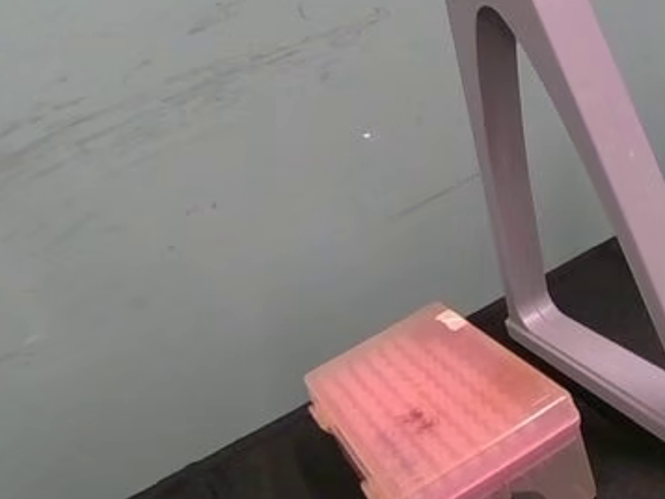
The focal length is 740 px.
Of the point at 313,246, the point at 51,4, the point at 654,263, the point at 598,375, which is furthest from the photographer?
the point at 313,246

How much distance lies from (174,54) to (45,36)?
0.104 meters

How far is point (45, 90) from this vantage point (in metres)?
0.619

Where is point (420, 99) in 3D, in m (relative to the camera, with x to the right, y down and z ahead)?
(0.084, -0.145, 0.711)

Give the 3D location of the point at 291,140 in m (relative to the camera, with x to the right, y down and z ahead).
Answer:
(-0.038, -0.101, 0.689)

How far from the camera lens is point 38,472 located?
71.7 centimetres

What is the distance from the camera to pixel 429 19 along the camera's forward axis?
691 millimetres

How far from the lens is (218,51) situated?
0.649 meters

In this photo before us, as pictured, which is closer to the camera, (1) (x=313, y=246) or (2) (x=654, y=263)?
(2) (x=654, y=263)

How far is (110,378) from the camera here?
27.96 inches

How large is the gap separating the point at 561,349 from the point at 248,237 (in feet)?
1.330

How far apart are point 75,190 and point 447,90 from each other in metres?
0.359

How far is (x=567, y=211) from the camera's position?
0.780 m

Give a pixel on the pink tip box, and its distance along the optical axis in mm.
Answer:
(447, 434), 278 mm

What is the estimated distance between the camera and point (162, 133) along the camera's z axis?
0.655m

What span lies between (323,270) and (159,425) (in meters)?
0.224

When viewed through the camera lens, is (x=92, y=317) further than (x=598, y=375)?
Yes

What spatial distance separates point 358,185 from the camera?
72.0 centimetres
